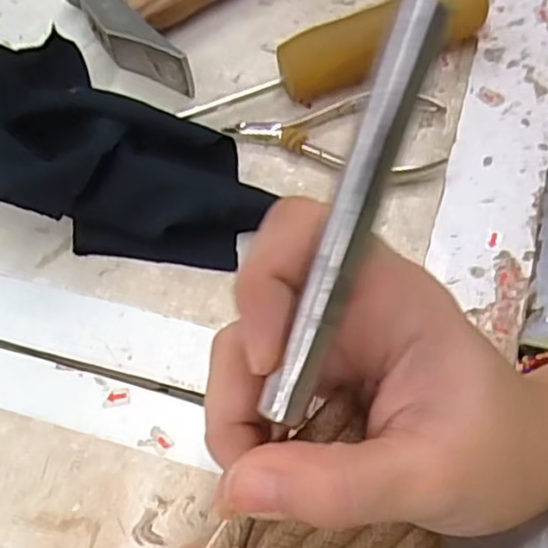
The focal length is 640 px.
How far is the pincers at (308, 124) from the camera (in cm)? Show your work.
Edges: (222, 130), (447, 160)
Actual span ~ 10.6 cm
Span in the image = sqrt((447 - 222)**2 + (160 - 130)**2) = 227 px
Distance from the camera = focal length * actual span / span in the image = 640 * 10.6 / 227 = 29.9 cm
